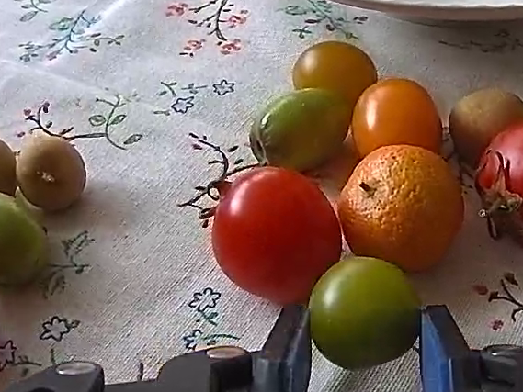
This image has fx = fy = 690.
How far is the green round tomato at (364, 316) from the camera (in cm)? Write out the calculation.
Physical size ≈ 2.5 cm
Opposite edges: (364, 257), (364, 367)
Apparent size = 367 - 257 = 110 px
Depth = focal length · physical size / apparent size = 690 · 2.5 / 110 = 15.7 cm
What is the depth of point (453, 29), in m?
0.30
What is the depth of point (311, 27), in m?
0.30
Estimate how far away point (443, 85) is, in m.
0.27
